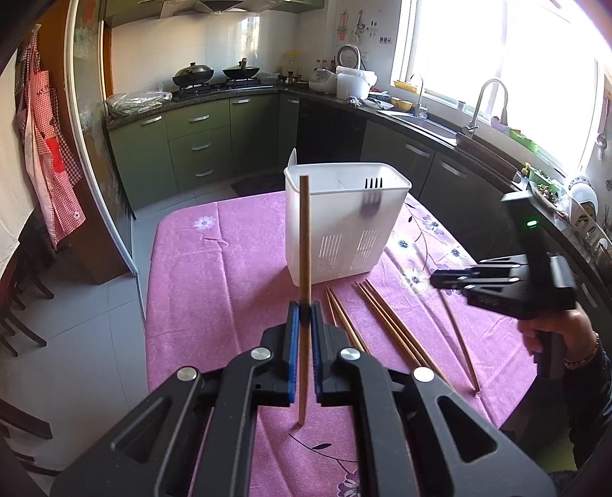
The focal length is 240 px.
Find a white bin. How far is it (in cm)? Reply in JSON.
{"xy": [354, 220], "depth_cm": 26.0}
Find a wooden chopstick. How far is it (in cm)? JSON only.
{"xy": [379, 311], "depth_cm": 30.7}
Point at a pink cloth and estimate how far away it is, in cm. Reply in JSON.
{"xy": [220, 282], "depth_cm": 32.8}
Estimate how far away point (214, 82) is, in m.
1.556
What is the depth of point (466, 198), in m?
0.752
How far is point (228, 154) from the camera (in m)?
1.644
